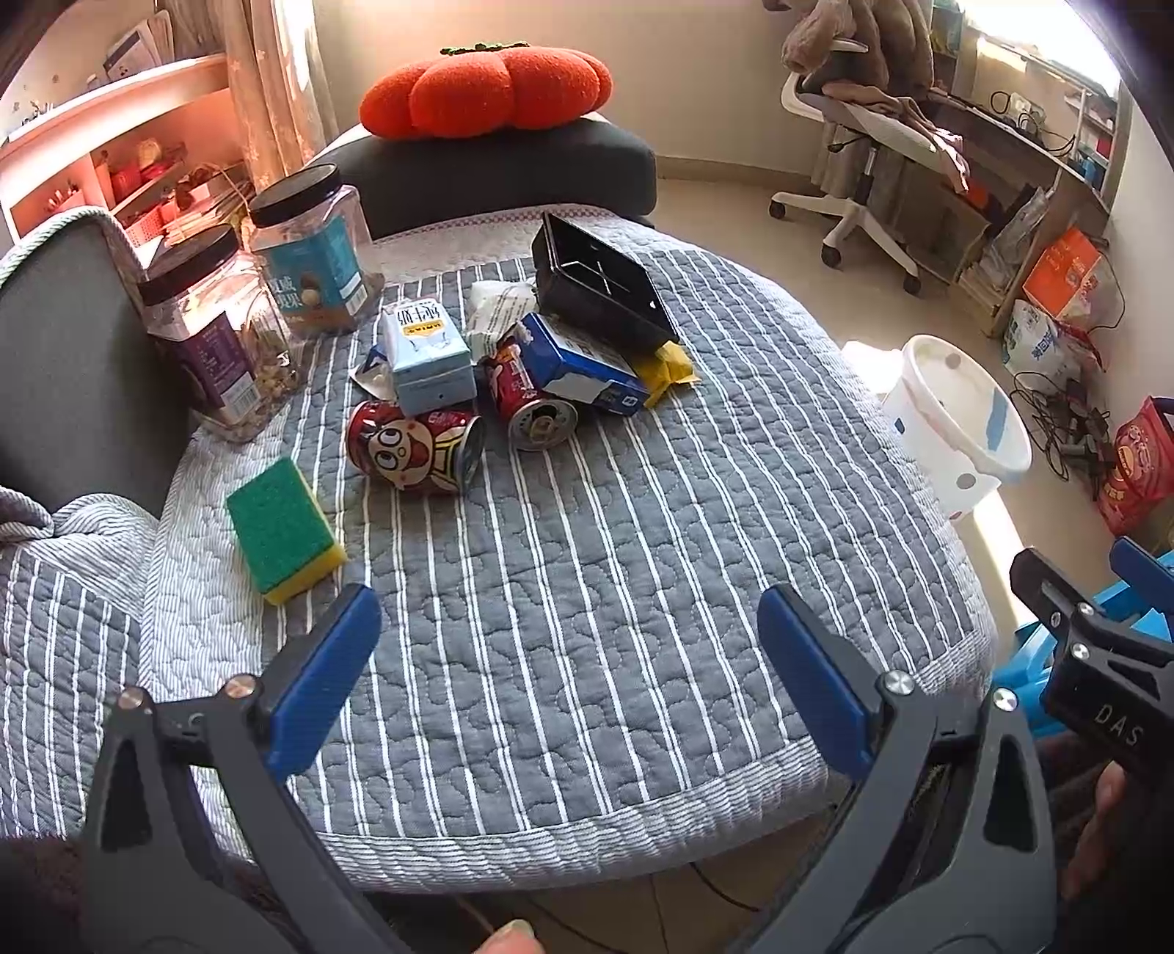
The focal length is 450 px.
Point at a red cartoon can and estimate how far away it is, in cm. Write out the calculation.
Position in the image: (415, 450)
Opposite edges: (412, 492), (416, 418)
Apparent size = √((416 − 412)² + (492 − 418)²) = 74 px
Physical size ≈ 4.6 cm
Distance from the camera = focal length × physical size / apparent size = 450 × 4.6 / 74 = 28.0 cm
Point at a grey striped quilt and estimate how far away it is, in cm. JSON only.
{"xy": [624, 588], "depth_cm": 25.1}
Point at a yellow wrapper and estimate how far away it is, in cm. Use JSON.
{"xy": [670, 368], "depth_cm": 34.2}
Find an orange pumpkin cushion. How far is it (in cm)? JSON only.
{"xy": [489, 89], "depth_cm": 38.3}
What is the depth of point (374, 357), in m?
0.34
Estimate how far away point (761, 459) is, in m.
0.31
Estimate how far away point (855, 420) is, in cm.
33.2
